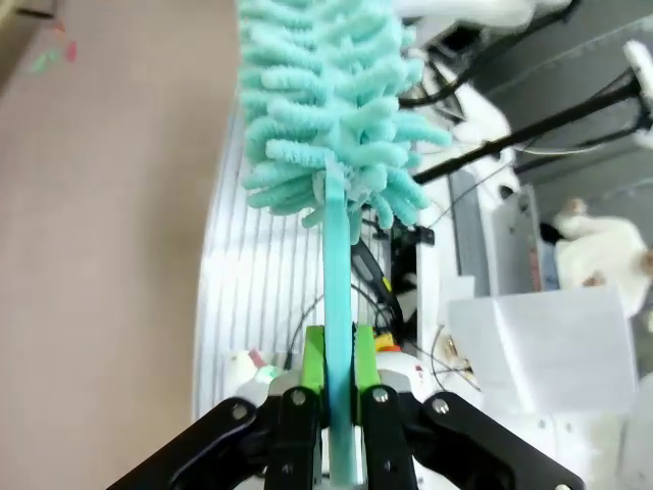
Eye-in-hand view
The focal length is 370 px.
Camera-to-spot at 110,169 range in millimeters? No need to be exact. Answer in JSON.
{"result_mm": 464}

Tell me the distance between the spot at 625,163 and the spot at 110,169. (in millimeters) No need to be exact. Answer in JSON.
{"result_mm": 2772}

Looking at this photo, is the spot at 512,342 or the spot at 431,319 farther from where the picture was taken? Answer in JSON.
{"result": "spot at 431,319"}

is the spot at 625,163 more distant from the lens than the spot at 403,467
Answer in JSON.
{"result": true}

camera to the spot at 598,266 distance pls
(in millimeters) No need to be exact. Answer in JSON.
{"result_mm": 1384}

